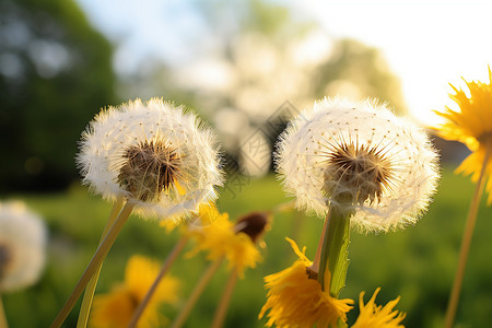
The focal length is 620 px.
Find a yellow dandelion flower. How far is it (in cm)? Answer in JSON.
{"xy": [231, 238], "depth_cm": 23.5}
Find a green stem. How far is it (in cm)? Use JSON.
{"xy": [335, 252], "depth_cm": 16.4}
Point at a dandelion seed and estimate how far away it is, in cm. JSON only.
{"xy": [358, 164], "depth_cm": 17.9}
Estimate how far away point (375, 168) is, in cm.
17.9
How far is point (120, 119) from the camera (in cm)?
19.3
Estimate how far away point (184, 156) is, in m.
0.192
